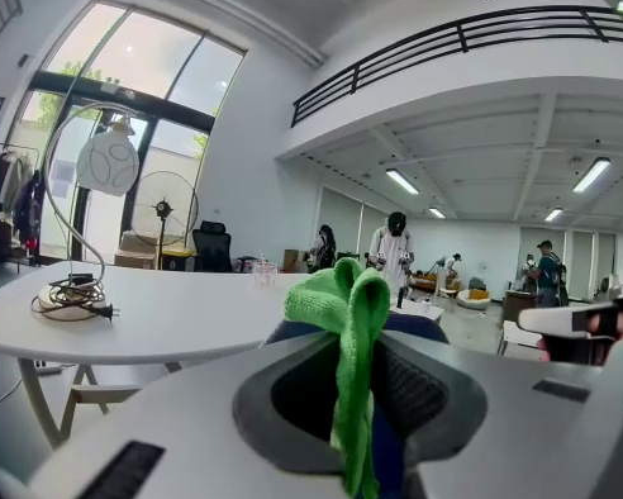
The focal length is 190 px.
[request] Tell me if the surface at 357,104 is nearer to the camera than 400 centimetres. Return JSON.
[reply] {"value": true}
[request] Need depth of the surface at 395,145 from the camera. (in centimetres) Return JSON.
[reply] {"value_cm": 224.9}
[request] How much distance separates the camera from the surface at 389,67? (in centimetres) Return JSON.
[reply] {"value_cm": 171.9}
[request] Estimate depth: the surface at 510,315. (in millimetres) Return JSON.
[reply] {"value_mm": 2287}
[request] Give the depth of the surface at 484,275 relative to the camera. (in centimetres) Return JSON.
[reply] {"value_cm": 414.2}
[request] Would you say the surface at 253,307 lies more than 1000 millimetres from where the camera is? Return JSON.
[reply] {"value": false}
